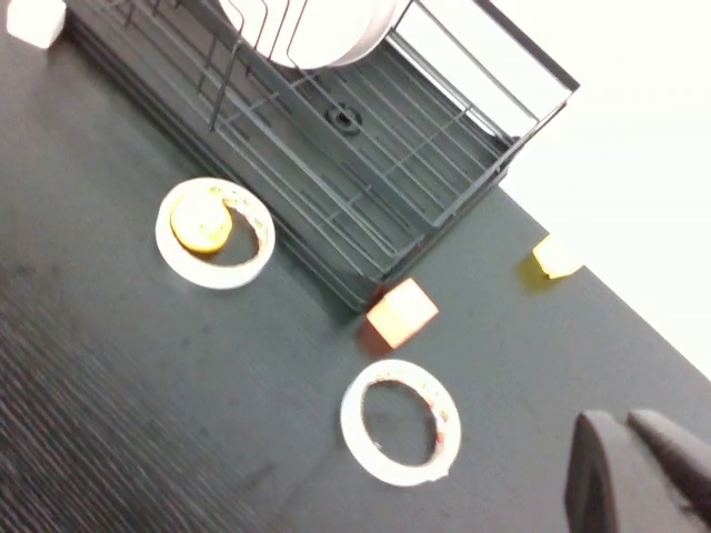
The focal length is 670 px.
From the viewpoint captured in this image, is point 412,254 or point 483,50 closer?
point 412,254

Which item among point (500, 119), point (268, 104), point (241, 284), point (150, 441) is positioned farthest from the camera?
point (500, 119)

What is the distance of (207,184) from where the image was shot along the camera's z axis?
0.551 metres

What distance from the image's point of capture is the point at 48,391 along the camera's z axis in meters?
0.441

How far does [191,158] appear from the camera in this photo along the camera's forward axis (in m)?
0.582

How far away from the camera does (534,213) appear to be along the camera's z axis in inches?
29.48

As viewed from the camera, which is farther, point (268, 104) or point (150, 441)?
point (268, 104)

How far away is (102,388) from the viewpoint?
456 mm

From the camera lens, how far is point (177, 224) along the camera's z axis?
1.707 feet

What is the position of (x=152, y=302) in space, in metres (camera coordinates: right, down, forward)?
(-0.149, 0.016, 0.503)

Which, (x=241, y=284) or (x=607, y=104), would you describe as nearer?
(x=241, y=284)

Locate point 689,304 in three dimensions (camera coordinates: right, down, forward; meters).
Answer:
(0.353, 0.025, 0.715)

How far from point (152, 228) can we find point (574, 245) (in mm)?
422

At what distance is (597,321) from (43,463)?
0.534 metres

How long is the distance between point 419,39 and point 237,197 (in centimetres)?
32.4

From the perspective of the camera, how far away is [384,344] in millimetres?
575

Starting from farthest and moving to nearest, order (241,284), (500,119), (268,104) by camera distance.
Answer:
(500,119)
(268,104)
(241,284)

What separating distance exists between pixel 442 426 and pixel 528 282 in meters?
0.212

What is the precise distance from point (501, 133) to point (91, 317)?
0.476 metres

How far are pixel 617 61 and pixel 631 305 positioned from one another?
0.264 metres

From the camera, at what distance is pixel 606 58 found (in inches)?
24.94

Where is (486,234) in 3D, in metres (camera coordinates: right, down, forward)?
(0.138, -0.048, 0.700)

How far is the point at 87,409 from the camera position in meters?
0.446
